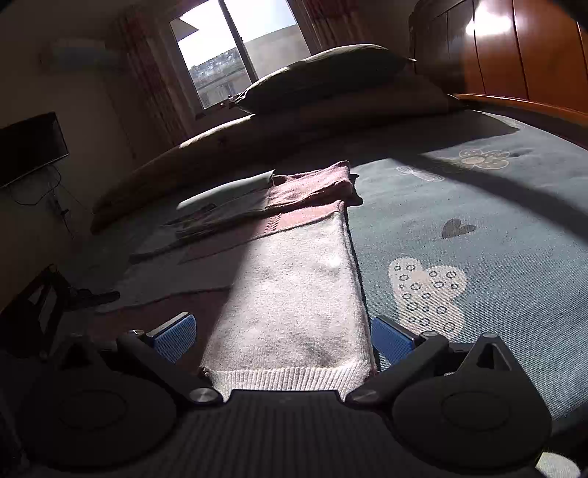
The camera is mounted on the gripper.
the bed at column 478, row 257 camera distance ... 21.3 centimeters.
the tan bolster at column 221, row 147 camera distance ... 106.8 centimeters.
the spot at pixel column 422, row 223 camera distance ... 29.5 centimeters.
